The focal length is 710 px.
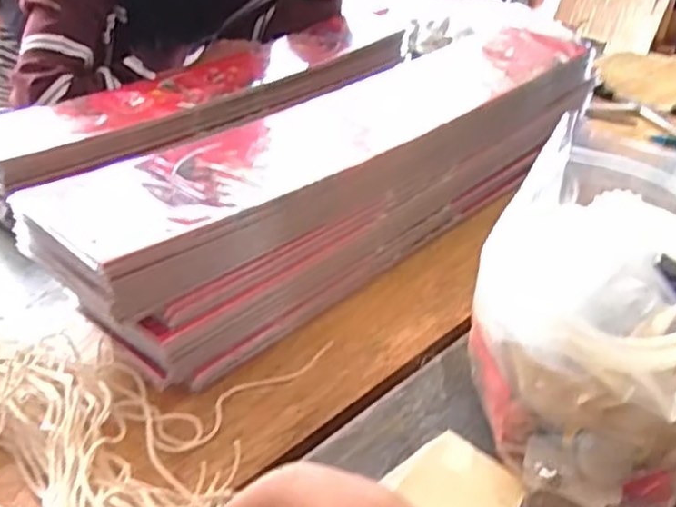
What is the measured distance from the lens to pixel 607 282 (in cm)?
36.5

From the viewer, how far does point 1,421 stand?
401mm

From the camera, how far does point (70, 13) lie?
0.817 metres

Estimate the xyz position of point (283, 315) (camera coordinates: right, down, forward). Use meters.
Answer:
(-0.038, 0.043, 0.493)

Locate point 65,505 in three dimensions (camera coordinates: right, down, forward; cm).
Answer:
(-13.5, 12.5, 35.1)

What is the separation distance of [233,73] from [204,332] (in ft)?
1.559

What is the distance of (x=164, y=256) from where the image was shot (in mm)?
415

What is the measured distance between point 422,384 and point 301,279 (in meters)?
0.110

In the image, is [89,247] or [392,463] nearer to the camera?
[392,463]

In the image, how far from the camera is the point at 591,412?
0.344m

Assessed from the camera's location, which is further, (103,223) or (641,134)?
(641,134)

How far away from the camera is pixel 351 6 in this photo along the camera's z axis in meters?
2.095

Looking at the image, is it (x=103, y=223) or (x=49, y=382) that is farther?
(x=103, y=223)

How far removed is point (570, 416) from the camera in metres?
0.349

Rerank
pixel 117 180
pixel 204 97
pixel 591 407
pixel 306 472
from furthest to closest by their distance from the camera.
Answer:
pixel 204 97, pixel 117 180, pixel 591 407, pixel 306 472

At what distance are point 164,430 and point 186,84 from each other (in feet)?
1.579

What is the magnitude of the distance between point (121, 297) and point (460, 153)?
1.049 feet

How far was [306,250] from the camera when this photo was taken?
1.630 feet

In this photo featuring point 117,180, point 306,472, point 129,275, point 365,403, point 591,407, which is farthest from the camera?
point 117,180

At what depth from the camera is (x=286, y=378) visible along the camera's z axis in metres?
0.468

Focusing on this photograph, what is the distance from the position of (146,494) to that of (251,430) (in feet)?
0.263

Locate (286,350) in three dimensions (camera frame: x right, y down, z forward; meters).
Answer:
(-0.035, 0.066, 0.488)

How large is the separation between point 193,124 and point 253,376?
13.70 inches
